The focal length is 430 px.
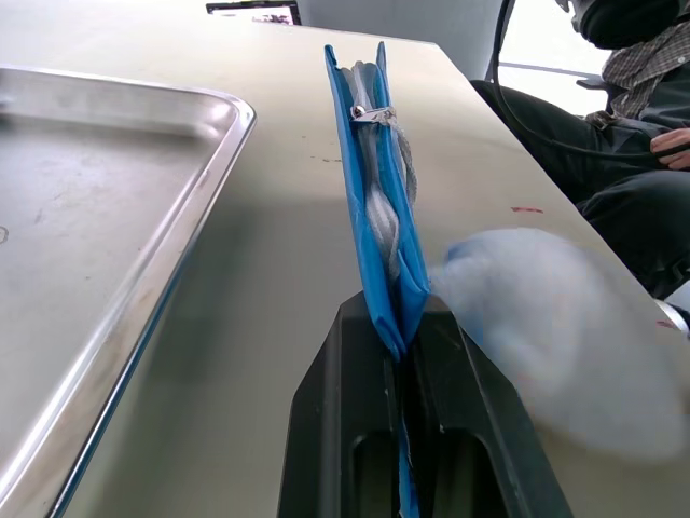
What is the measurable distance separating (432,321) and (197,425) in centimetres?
8.8

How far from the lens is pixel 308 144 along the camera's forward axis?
0.956ft

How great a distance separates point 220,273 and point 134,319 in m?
0.05

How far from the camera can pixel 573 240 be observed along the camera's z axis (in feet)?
0.78

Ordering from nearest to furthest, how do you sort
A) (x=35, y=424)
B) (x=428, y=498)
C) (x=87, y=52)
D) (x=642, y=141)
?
(x=428, y=498) < (x=35, y=424) < (x=87, y=52) < (x=642, y=141)

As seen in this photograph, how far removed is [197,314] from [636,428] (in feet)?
0.52

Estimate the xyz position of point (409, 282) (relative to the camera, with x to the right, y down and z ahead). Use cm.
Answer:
(1.1, 0.4, 7.3)

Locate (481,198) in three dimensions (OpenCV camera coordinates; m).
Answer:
(0.085, -0.037, 0.266)

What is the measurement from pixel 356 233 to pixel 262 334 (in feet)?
0.27

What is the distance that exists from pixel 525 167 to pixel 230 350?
0.837 feet

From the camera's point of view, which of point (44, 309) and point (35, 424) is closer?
point (35, 424)

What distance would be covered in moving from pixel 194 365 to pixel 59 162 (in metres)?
0.18

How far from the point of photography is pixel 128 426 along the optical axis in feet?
0.41

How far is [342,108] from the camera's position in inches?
4.63

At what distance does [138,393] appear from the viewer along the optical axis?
0.435 ft

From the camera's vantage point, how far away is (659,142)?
857mm

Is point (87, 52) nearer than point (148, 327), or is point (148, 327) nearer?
point (148, 327)

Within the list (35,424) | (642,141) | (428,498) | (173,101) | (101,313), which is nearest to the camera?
(428,498)

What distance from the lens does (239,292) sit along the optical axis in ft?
0.56

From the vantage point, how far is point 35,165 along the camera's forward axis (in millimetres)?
237

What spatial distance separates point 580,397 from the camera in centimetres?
14.5

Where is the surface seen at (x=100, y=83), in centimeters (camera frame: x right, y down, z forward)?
(-16.2, -11.5, 27.9)

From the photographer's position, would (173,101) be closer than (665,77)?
Yes
